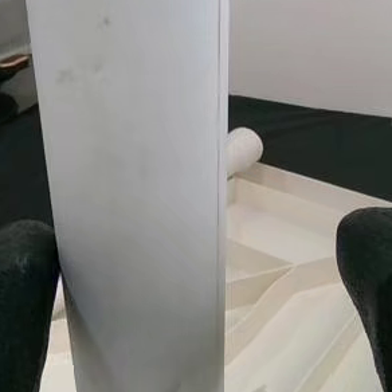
### How far does the camera sit from the spot at <4, 253> in millimetres? Tell me briefly.
Approximately 79 mm.

### Which object has the greater depth, the spot at <150, 167> or the spot at <302, 177>? Answer in a sentence.
I think the spot at <302, 177>.

### What's the distance from my viewpoint to the spot at <90, 177> in millimetres? Answer in a sentence.
It's roughly 82 mm from the lens.

### What's the depth to the spot at <119, 54> in millimetres? Answer in a sentence.
It's 74 mm away.

### Estimate depth: the spot at <214, 152>. Measure in millimetres. Answer in a sentence.
Its depth is about 85 mm.

### Say the depth of the spot at <46, 340>. Measure in millimetres. Answer in a sentence.
The spot at <46, 340> sits about 83 mm away.

### Please determine how far apart the spot at <214, 152> and the spot at <150, 167> are. Measure in millimetres. Tell me briefly.
Somewhere around 11 mm.

